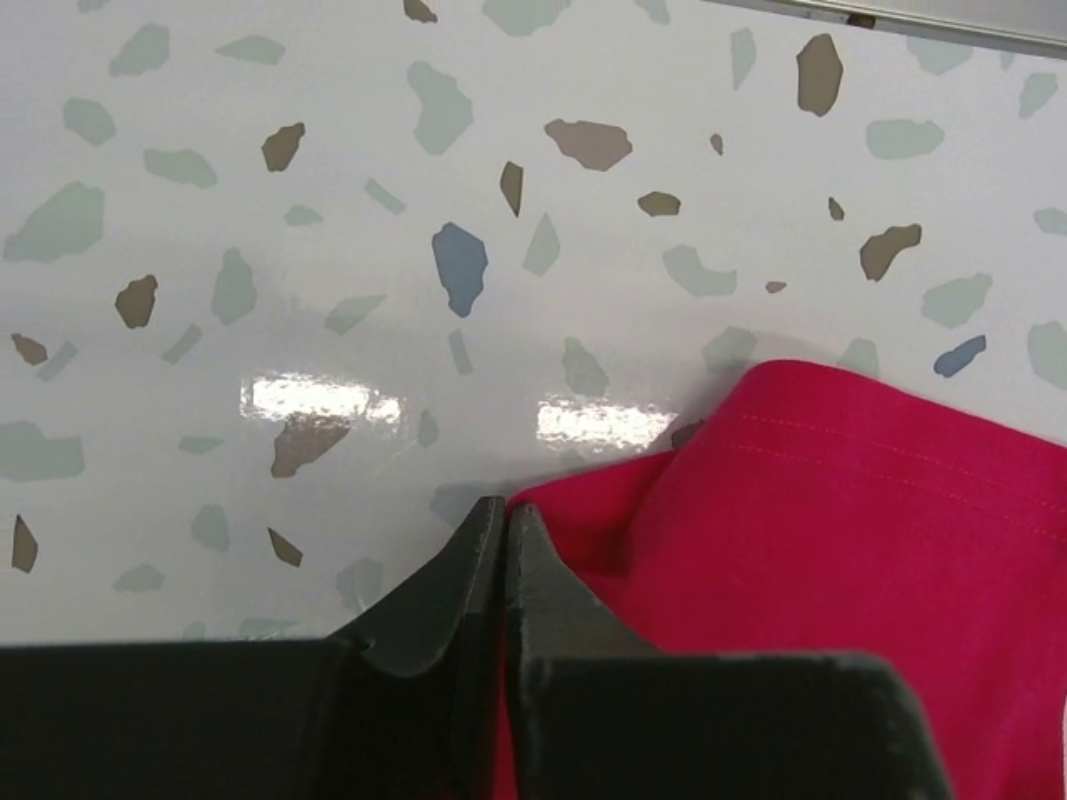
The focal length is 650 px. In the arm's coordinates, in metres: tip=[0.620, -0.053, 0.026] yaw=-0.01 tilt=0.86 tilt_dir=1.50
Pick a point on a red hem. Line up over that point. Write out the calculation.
Red hem: pixel (834, 534)
Going straight down, the gripper lands at: (507, 507)
Gap right in the image ≈ 0.076 m
Gap up in the image ≈ -0.006 m
Image right, in the arm's axes = (cos(yaw), sin(yaw)) = (cos(-0.01), sin(-0.01)) = (1.000, -0.010)
Image up, in the arm's axes = (-sin(yaw), cos(yaw)) = (0.010, 1.000)
Move = gap right × image right + gap up × image up = 0.076 × (1.000, -0.010) + (-0.006) × (0.010, 1.000) = (0.076, -0.007) m
Goal = tip + move = (0.620, -0.053) + (0.076, -0.007) = (0.696, -0.060) m
Length of the move = √(0.076² + (-0.007)²) = 0.076 m
Lined up already (within 0.02 m)? 0.076 ≥ 0.02, so no
